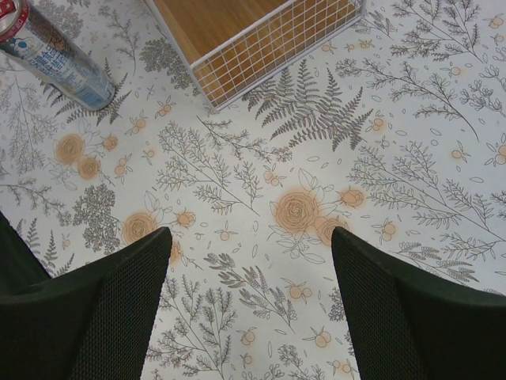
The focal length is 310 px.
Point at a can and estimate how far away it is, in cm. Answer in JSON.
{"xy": [32, 41], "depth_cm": 27.8}
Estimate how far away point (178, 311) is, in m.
0.311
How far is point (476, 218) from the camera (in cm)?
27.9
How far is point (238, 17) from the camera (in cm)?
36.4
